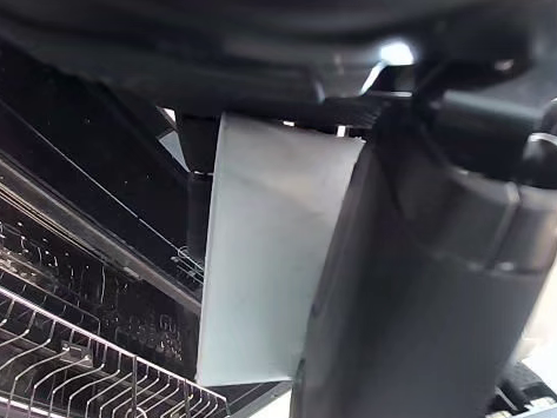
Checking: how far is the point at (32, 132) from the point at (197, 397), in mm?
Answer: ~388 millimeters
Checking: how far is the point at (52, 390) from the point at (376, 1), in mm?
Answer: ~503 millimeters
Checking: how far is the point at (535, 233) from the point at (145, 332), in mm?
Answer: ~468 millimeters
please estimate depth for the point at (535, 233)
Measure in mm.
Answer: ~46 millimeters
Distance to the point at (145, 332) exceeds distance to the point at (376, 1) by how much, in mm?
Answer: ~404 millimeters
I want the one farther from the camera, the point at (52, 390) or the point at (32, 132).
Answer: the point at (52, 390)
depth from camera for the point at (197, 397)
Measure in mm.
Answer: ~508 millimeters
